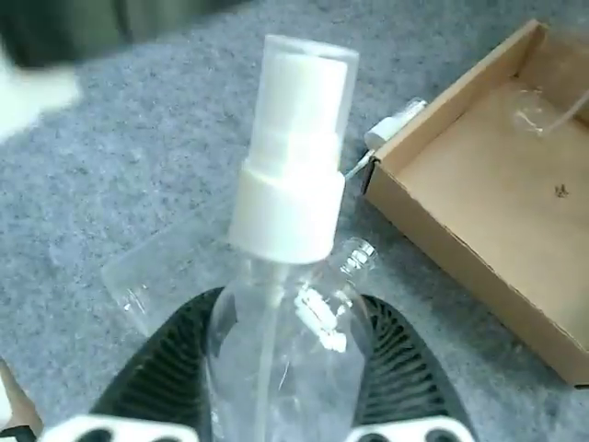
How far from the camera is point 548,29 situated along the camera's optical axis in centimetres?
24.8

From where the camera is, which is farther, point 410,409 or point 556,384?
point 556,384

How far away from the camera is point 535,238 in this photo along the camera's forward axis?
0.774 ft

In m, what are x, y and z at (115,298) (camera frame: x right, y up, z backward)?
(-0.100, -0.041, -0.220)

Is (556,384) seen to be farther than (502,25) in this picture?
No

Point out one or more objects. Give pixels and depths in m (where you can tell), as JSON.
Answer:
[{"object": "box", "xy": [442, 217]}, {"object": "bottle", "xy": [286, 344], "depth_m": 0.101}]

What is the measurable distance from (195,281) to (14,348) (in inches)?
3.71

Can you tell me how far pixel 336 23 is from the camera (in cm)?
30.4

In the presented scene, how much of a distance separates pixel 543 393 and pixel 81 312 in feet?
0.776

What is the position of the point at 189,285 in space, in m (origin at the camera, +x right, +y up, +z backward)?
(-0.062, -0.035, -0.224)

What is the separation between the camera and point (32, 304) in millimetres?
218

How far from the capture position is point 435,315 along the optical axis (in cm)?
21.9

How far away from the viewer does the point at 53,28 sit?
29.8 cm

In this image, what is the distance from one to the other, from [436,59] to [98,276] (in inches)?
10.14

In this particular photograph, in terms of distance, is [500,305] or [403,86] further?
[403,86]

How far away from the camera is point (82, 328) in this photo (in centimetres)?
21.4

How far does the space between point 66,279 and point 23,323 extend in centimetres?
2.9

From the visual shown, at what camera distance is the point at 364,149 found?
26.1 cm
